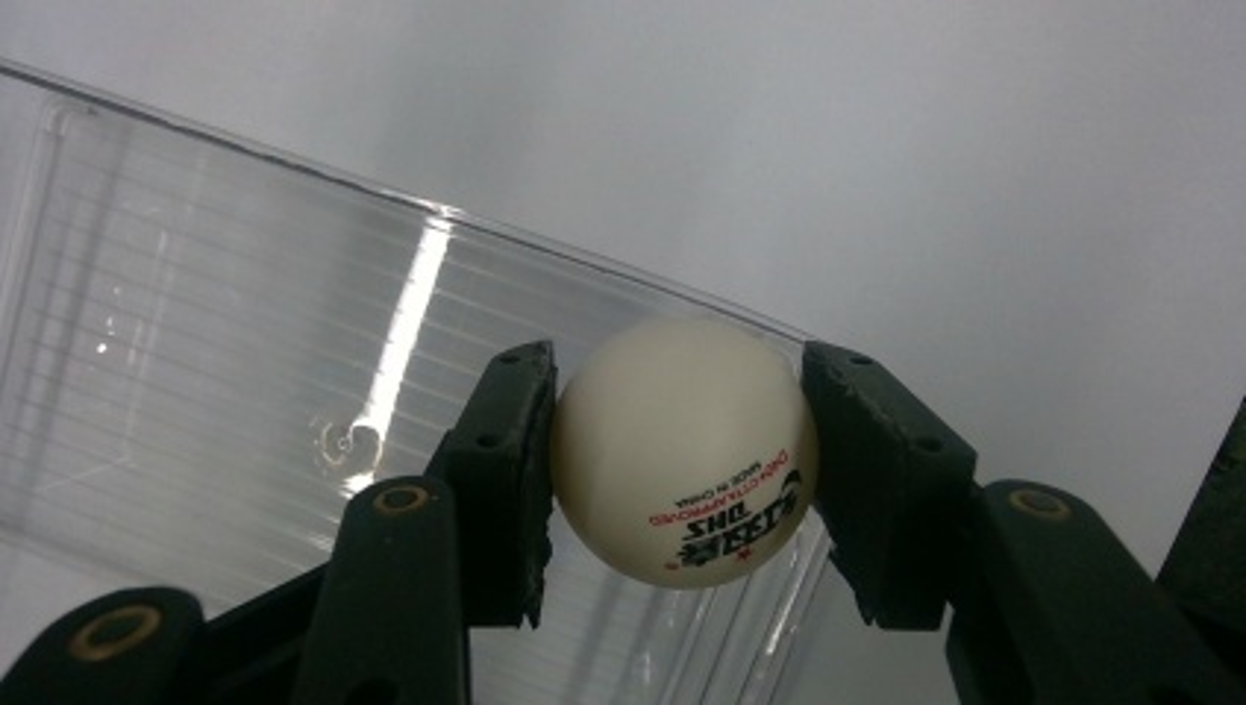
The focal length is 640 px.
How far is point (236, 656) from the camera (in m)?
0.060
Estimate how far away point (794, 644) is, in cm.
21.3
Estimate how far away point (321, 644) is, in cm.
4.9
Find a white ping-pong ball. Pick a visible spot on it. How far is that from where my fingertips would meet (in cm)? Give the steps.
Where the fingertips would meet: pixel (677, 395), depth ≈ 11.4 cm
White ping-pong ball: pixel (677, 453), depth ≈ 7.7 cm
Forward = object depth - fingertip depth = 7.7 - 11.4 = -3.7 cm
Right of the fingertips ≈ -0.3 cm
Down from the fingertips ≈ 0.5 cm
Distance = √(forward² + right² + down²) = √((-3.7)² + (-0.3)² + 0.5²) = 3.7 cm
